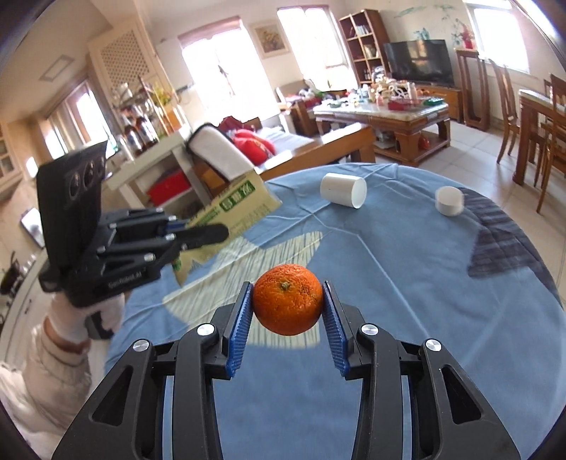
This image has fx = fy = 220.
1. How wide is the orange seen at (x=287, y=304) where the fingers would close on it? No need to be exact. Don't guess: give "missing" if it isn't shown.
about 38 millimetres
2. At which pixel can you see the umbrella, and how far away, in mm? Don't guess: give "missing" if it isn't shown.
missing
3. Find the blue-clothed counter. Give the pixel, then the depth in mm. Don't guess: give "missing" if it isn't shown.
(x=424, y=301), 164 millimetres
